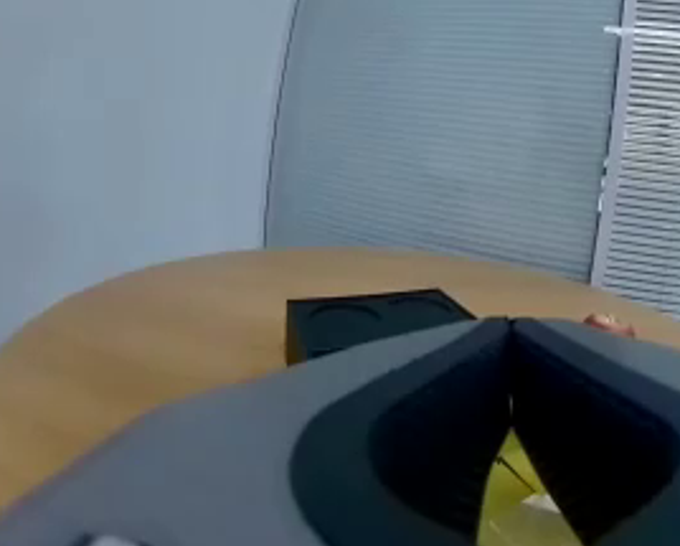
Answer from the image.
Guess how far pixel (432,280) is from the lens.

31.7 in.

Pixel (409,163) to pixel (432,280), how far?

16.0 in.

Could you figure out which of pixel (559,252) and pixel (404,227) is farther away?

Pixel (404,227).

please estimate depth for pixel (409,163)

41.5 in.

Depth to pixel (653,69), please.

23.2 in.

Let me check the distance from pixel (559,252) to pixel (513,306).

11.9 in.

